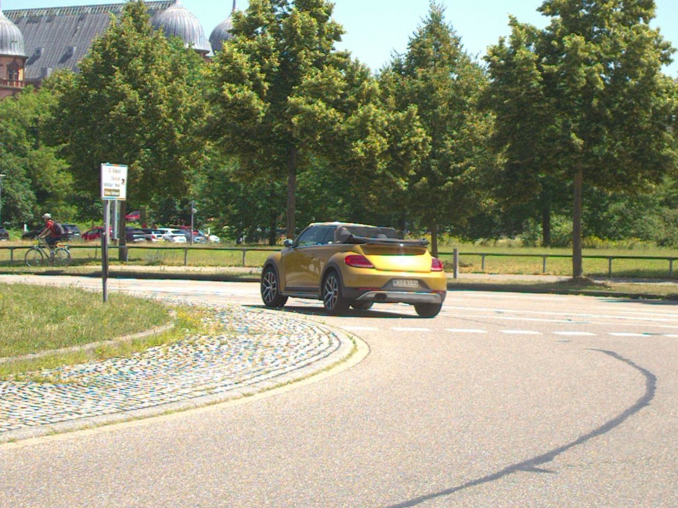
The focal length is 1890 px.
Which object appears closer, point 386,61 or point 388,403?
point 388,403

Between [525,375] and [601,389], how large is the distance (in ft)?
4.50

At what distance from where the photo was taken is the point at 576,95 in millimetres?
50662

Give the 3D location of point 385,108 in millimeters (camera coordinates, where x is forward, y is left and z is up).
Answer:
(56434, -1383, 4310)

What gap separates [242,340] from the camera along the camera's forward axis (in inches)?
784

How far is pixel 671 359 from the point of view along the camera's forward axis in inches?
817

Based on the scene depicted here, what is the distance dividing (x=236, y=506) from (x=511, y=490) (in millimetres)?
1782

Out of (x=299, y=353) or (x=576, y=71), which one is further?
(x=576, y=71)

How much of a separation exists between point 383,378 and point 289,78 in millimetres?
40987

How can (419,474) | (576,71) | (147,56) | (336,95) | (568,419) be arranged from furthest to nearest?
1. (147,56)
2. (336,95)
3. (576,71)
4. (568,419)
5. (419,474)

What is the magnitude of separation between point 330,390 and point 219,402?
1.80 metres

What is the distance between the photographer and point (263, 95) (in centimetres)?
5535

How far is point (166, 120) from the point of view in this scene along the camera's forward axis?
190 ft

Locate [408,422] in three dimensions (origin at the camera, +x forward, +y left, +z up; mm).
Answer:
(13606, -498, -1201)

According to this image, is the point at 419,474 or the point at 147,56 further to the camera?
the point at 147,56

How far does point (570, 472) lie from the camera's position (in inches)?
445

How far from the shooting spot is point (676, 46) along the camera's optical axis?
172 ft

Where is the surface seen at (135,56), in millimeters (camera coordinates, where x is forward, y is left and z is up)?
(69019, 7452, 7194)

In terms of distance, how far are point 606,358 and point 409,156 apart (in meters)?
38.0

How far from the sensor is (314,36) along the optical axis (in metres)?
57.2

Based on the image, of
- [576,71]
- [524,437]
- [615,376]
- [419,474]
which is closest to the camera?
[419,474]

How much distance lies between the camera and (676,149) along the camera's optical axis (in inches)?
1983

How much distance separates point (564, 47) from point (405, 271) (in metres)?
24.0
